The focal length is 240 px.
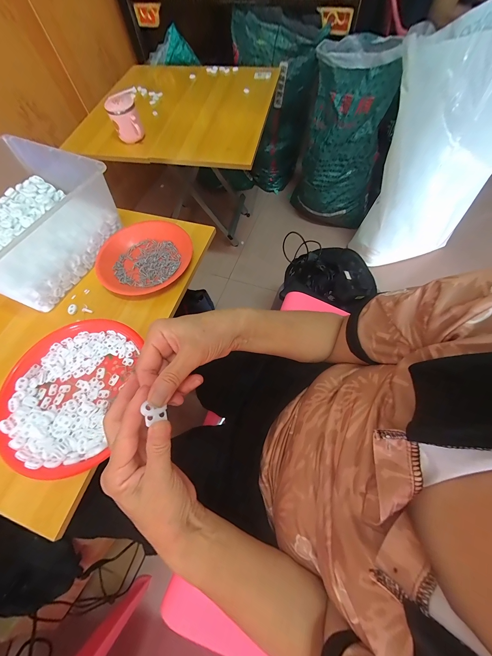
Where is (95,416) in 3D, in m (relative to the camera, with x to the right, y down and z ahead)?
(-0.234, 0.139, 0.377)

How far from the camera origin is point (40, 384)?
40.4cm

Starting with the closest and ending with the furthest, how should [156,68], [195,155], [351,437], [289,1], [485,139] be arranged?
[351,437] → [485,139] → [289,1] → [156,68] → [195,155]

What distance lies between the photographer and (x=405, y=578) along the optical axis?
0.548ft

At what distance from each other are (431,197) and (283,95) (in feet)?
2.21

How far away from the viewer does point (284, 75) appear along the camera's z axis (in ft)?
2.82

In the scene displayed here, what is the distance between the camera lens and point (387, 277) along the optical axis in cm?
111.7

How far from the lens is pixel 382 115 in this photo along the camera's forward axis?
0.75m

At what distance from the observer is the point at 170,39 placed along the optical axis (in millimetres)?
905

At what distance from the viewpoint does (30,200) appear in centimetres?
52.5

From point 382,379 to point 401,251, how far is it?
0.92m

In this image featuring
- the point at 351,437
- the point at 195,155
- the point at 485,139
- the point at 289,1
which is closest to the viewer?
the point at 351,437

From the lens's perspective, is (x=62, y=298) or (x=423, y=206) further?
(x=423, y=206)

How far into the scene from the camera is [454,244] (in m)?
1.10

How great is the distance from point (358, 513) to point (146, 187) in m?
1.38

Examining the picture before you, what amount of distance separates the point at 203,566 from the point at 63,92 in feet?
4.29

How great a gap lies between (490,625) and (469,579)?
0.059ft

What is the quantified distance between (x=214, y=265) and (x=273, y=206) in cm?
42.5

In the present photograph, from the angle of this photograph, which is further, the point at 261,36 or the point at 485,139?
the point at 261,36

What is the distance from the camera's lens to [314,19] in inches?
30.33

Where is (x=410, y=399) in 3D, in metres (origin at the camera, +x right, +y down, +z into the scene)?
(0.152, 0.066, 0.224)

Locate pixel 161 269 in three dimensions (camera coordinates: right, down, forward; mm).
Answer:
(-174, -120, 500)
